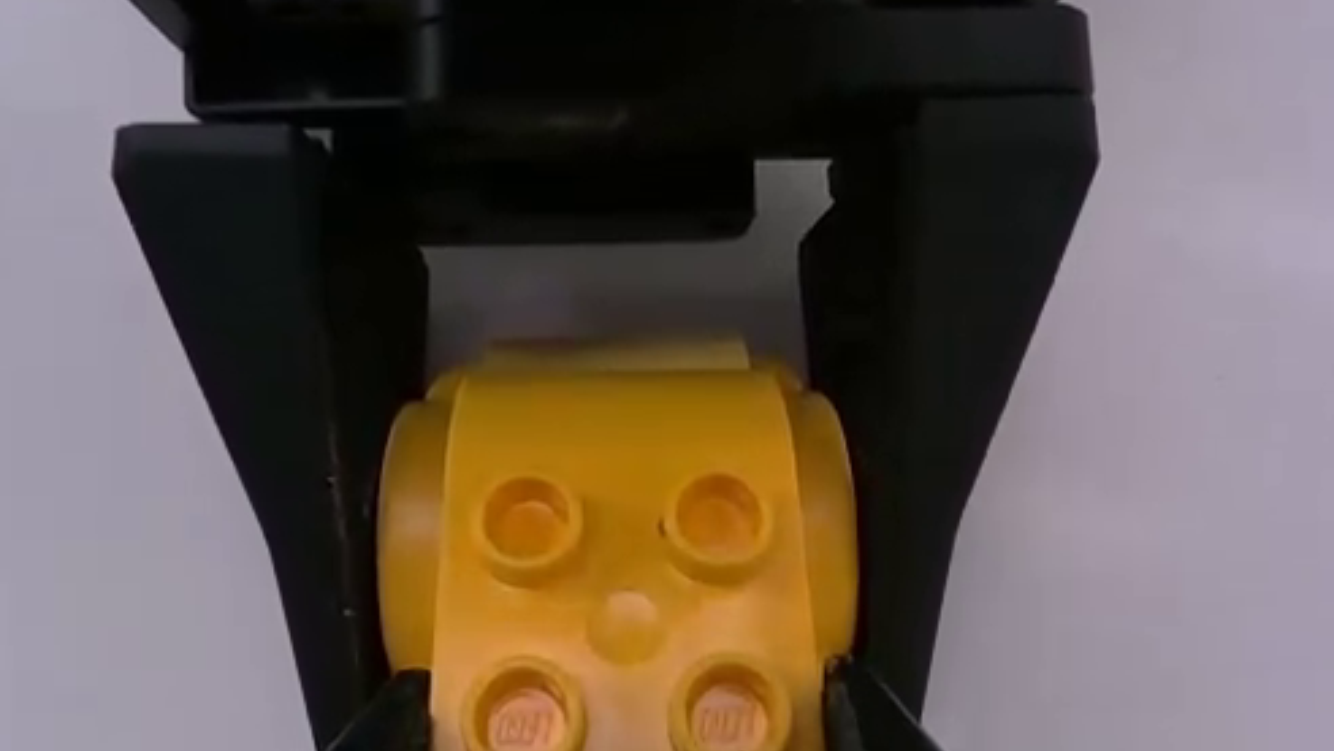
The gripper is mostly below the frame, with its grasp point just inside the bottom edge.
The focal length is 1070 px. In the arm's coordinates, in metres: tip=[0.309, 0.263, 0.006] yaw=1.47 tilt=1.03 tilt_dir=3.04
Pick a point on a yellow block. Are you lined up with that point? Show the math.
Yellow block: pixel (622, 567)
Going straight down, the gripper lands at: (629, 724)
Gap right in the picture ≈ -0.001 m
Gap up in the picture ≈ 0.010 m
Picture right, in the arm's axes = (cos(yaw), sin(yaw)) = (cos(1.47), sin(1.47)) = (0.101, 0.995)
Picture up, in the arm's axes = (-sin(yaw), cos(yaw)) = (-0.995, 0.101)
Move = gap right × picture right + gap up × picture up = -0.001 × (0.101, 0.995) + 0.010 × (-0.995, 0.101) = (-0.010, 0.000) m
Target = tip + move = (0.309, 0.263) + (-0.010, 0.000) = (0.299, 0.263) m
Length of the move = √((-0.010)² + 0.000²) = 0.010 m
Lined up (within 0.02 m)? 0.010 < 0.02, so yes
